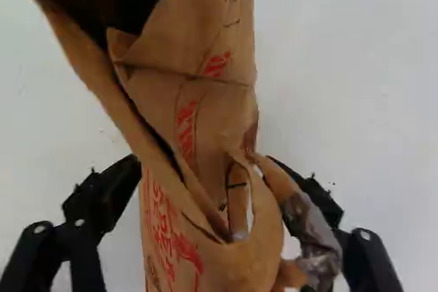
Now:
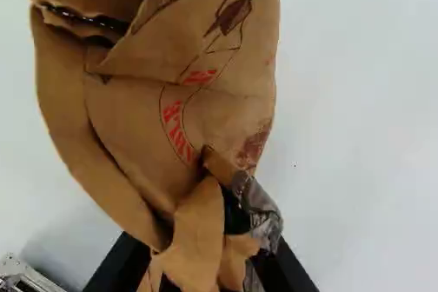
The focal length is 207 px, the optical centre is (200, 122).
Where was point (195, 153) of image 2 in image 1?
moved
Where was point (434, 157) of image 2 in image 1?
out of view
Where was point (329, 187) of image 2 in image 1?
[376, 210]
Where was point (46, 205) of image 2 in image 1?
[4, 231]
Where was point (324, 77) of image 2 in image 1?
[376, 63]
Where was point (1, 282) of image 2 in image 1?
out of view
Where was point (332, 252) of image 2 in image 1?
hidden
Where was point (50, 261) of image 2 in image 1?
out of view
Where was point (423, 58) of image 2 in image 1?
out of view
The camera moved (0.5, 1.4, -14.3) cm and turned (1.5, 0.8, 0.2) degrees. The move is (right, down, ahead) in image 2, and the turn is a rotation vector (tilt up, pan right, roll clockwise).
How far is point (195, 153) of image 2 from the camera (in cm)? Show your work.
In image 1: it moved, so can't triangulate
Depth by eye ≈ 11.3 cm
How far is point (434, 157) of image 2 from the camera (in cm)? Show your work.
In image 1: out of view, so can't triangulate
Depth by eye ≈ 57.7 cm
